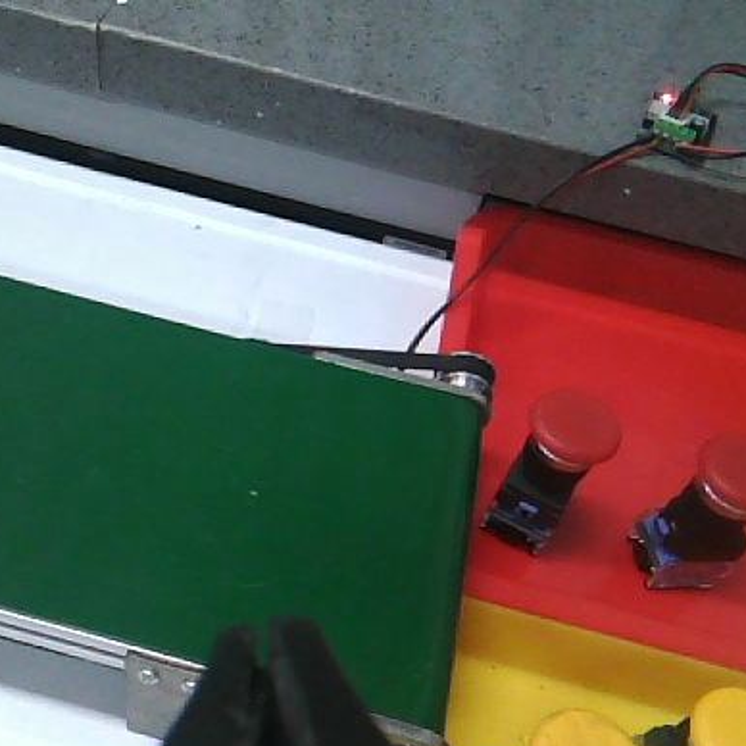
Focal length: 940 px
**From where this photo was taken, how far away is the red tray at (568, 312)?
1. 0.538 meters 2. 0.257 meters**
1

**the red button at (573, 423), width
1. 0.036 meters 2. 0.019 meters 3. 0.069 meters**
1

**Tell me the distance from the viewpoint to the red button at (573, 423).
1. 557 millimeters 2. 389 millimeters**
2

